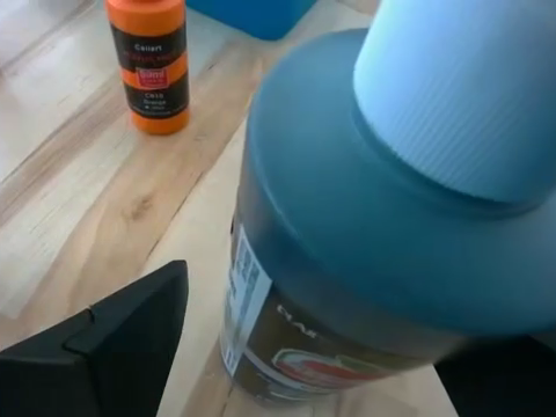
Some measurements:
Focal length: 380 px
What is the fingertip distance to the white-capped blue bottle at (426, 224)? Reply in plain English. Answer: Close to 0.06 m.
With 0.04 m more along my pointing direction, would I still be short of the orange bottle at (148, 21)? Answer: Yes.
Hey, is the hand aimed at the orange bottle at (148, 21) to within about 0.05 m? Answer: No.
